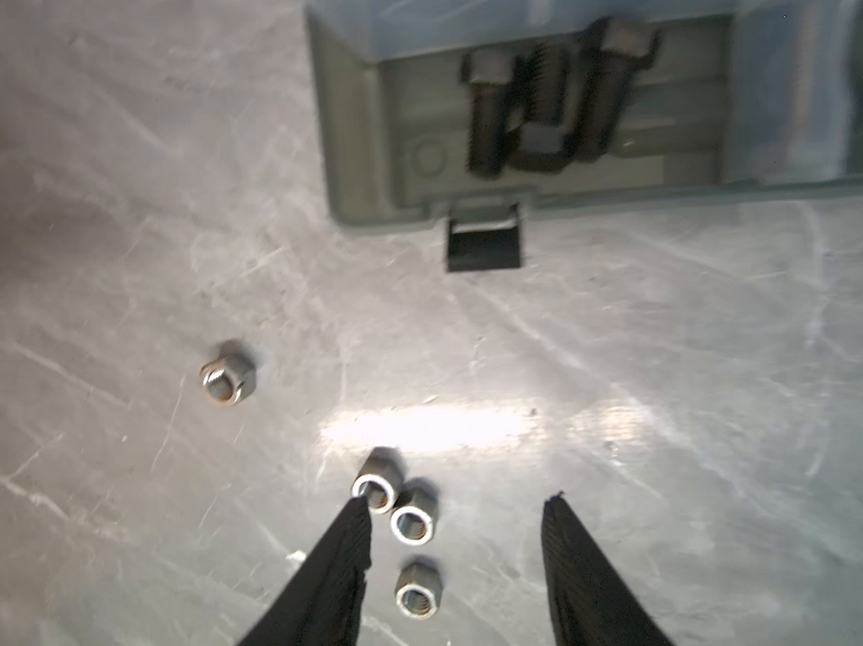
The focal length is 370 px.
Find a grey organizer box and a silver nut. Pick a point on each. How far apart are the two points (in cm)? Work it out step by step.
Grey organizer box: at (805, 92), depth ≈ 10.3 cm
Silver nut: at (418, 594), depth ≈ 21.4 cm
Offset in the image plane ≈ 24.2 cm
Depth offset = 21.4 - 10.3 = 11.1 cm
Distance = sqrt(offset in the image plane^2 + depth offset^2) = sqrt(24.2^2 + 11.1^2) = 26.6 cm
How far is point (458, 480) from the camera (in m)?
0.203
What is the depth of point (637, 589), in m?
0.200
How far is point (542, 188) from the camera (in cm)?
16.4
